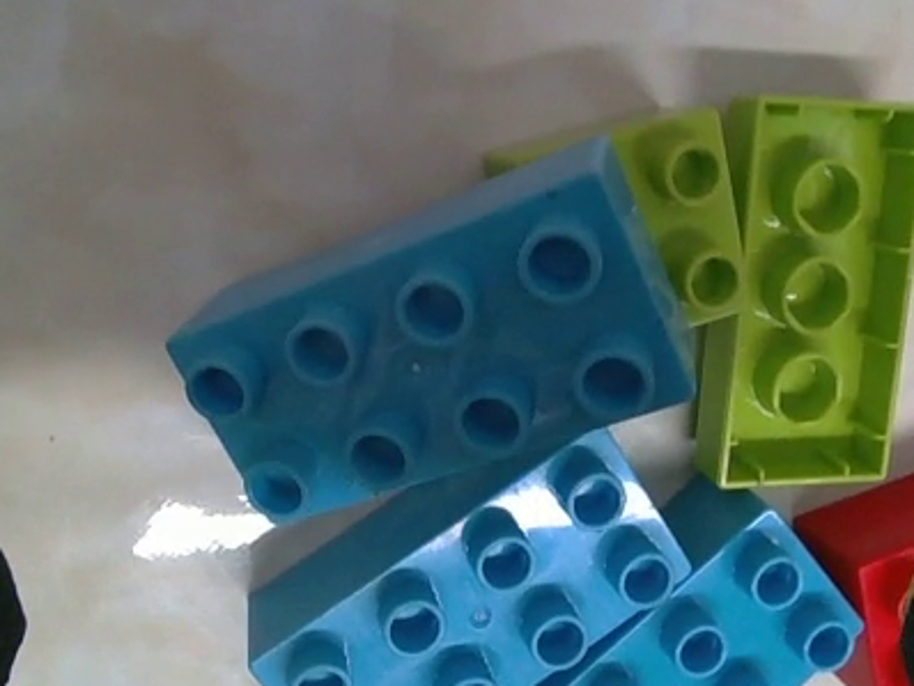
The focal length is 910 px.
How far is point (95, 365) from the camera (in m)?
0.138
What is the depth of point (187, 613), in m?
0.147
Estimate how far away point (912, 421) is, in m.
0.169
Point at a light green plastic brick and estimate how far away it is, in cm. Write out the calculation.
Position in the image: (798, 372)
Edges: (790, 483), (831, 102)
Size in the image = √((831 − 790)² + (483 − 102)²) = 383 px
Physical size ≈ 6.3 cm
Depth = focal length × physical size ÷ size in the image = 910 × 6.3 ÷ 383 = 15.0 cm
